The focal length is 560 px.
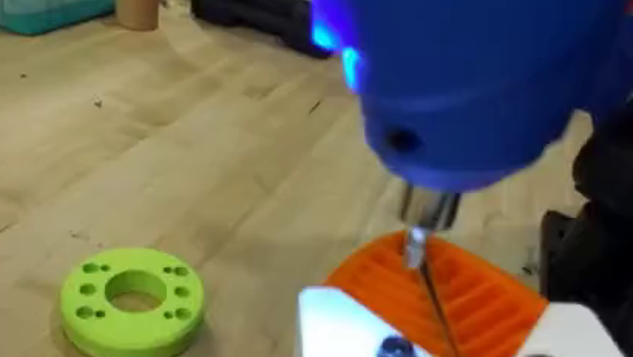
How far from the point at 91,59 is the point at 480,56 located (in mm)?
644

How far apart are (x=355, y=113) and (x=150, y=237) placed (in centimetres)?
35.7

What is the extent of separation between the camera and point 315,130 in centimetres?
63.4

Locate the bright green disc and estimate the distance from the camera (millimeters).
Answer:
(135, 302), 351 millimeters

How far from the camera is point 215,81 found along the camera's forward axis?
2.244 feet

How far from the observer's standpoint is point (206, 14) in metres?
0.854

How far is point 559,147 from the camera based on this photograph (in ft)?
2.481

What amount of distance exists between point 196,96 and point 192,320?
35.8cm

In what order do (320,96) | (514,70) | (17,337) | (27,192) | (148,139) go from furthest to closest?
(320,96) > (148,139) > (27,192) > (17,337) > (514,70)

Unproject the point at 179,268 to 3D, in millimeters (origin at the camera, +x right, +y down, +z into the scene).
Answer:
(-91, 60, 367)

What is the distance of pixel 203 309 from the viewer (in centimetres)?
34.4

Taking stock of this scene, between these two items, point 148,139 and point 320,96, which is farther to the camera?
point 320,96

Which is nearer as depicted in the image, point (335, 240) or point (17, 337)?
point (17, 337)

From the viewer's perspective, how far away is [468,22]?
0.282ft

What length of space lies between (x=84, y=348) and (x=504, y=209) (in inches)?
16.86

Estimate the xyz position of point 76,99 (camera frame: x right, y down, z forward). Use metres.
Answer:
(-0.246, -0.081, 0.565)

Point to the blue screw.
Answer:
(397, 351)

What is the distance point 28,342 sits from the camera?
30.9 centimetres

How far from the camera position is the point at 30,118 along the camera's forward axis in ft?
1.683
